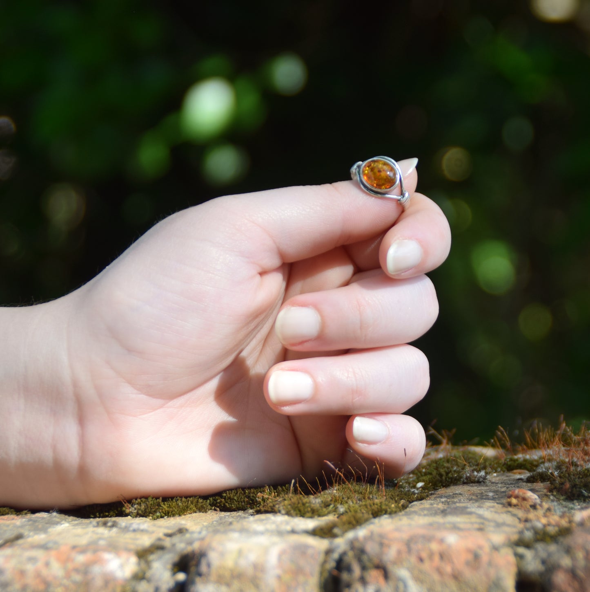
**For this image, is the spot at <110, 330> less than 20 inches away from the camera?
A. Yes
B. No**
A. Yes

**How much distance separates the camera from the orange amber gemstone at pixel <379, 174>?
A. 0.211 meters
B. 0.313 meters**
A. 0.211 meters

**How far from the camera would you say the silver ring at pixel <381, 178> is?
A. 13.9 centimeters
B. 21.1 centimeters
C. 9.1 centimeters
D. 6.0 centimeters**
B. 21.1 centimeters

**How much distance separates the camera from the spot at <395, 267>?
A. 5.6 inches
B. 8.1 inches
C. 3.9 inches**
B. 8.1 inches

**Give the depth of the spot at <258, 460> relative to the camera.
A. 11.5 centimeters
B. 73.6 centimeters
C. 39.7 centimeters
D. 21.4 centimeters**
D. 21.4 centimeters

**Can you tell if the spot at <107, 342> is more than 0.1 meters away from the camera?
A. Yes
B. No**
A. Yes

